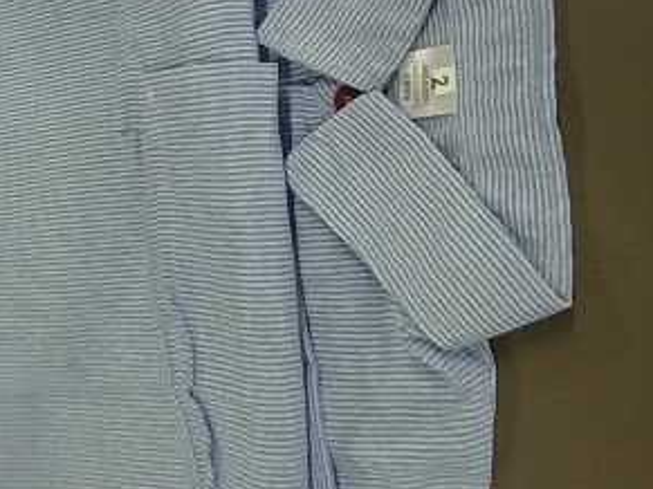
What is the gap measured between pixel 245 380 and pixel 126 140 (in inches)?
4.52

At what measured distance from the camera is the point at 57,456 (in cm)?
47.4

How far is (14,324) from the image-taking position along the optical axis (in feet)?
1.60

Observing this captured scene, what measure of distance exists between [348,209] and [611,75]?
0.342 feet

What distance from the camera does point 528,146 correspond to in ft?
1.17

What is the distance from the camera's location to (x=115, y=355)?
1.492ft

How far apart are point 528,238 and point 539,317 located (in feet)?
0.09

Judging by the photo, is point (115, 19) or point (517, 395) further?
point (115, 19)

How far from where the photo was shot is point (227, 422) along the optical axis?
42.4 cm

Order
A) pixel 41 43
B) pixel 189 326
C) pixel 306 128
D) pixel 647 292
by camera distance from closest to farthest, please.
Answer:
pixel 647 292 < pixel 306 128 < pixel 189 326 < pixel 41 43

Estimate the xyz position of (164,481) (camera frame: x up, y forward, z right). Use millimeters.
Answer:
(-99, 443, -68)

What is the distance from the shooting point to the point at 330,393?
0.40 m

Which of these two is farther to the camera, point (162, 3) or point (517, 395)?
point (162, 3)

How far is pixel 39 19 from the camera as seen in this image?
18.51 inches

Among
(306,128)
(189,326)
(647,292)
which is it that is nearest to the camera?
(647,292)

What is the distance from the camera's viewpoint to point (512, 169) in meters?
0.36

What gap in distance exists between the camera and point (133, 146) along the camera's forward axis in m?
0.44

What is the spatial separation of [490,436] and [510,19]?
14.4 centimetres

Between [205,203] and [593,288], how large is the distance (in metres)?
0.15

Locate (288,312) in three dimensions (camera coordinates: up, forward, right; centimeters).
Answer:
(-2.6, 40.4, -1.5)

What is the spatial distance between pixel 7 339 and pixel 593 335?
274mm

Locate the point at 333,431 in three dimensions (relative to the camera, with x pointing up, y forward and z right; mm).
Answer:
(-70, 397, 2)

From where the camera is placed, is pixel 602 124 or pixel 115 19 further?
pixel 115 19
